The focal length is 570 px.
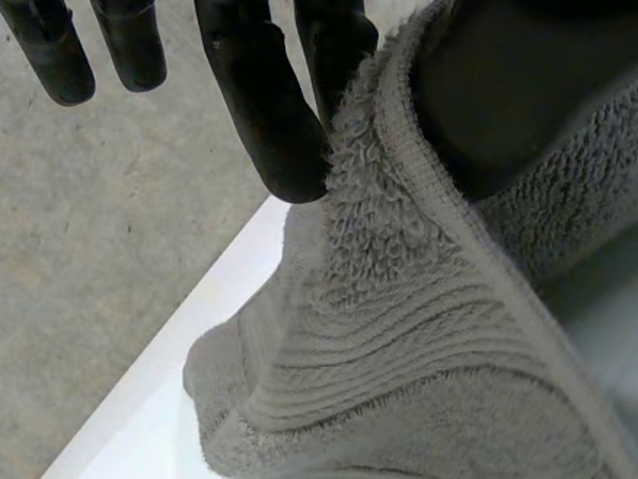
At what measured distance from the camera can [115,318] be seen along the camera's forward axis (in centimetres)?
63.8

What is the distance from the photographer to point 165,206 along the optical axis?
0.653 metres

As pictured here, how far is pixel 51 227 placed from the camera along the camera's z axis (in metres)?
0.606

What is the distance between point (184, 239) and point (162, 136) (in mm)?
121

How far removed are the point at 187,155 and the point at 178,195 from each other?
48mm

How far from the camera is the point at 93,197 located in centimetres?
62.2

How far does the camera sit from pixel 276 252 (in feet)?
1.825

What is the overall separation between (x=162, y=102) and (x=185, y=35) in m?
0.082

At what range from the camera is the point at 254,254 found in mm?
599

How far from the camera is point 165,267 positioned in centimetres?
65.6

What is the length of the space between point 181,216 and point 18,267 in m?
0.180

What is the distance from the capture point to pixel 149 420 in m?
0.499

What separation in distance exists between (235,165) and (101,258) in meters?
0.187

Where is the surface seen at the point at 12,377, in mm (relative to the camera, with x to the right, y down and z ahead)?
(-326, 147, 598)

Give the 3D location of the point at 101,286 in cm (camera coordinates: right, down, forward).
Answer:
(-24.2, 5.2, 62.9)

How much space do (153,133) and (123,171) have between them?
5.5 cm

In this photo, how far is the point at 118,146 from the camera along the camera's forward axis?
24.82 inches

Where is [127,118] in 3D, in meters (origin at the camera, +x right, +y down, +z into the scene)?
(-0.213, -0.134, 0.633)
